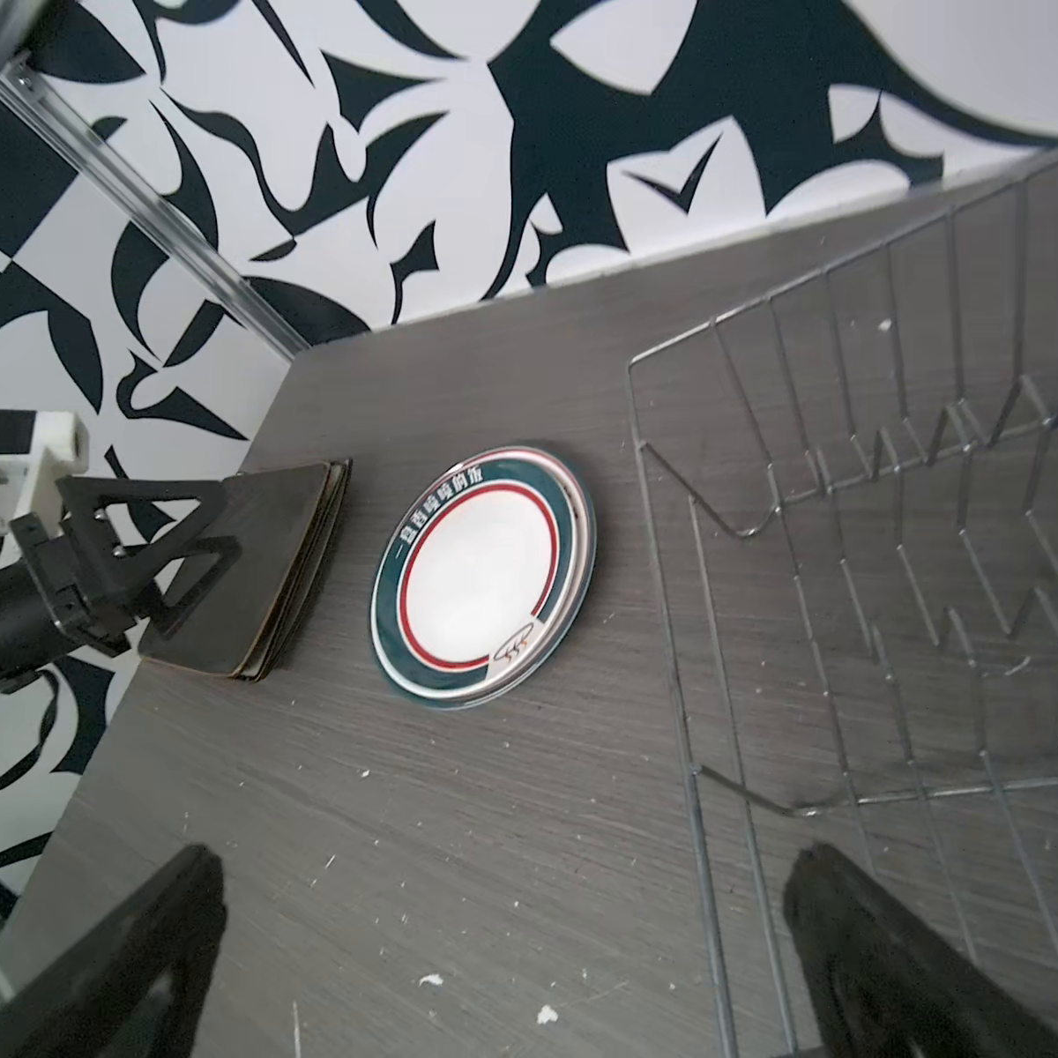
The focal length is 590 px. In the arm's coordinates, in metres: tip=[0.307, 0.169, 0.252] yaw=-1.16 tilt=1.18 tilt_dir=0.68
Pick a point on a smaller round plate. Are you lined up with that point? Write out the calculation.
Smaller round plate: pixel (487, 560)
Spot straight below the gripper: (802, 952)
Offset right in the picture ≈ -0.158 m
Offset up in the picture ≈ 0.240 m
Picture right, in the arm's axes = (cos(yaw), sin(yaw)) = (cos(-1.16), sin(-1.16)) = (0.399, -0.917)
Picture up, in the arm's axes = (-sin(yaw), cos(yaw)) = (0.917, 0.399)
Move = offset right × picture right + offset up × picture up = -0.158 × (0.399, -0.917) + 0.240 × (0.917, 0.399) = (0.157, 0.241) m
Target = tip + move = (0.307, 0.169) + (0.157, 0.241) = (0.464, 0.410) m
Length of the move = √(0.157² + 0.241²) = 0.288 m
Lined up (within 0.02 m)? 0.288 ≥ 0.02, so no
